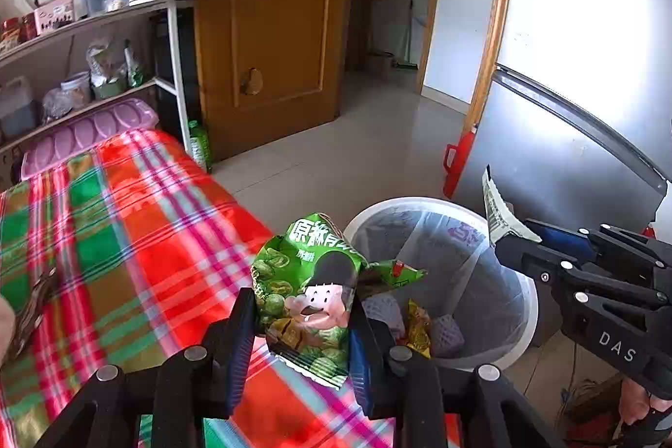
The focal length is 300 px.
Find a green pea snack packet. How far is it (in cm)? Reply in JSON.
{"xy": [306, 274], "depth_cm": 10.9}
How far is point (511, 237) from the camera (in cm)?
13.9
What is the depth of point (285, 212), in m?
1.070
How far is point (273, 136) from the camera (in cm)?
140.8
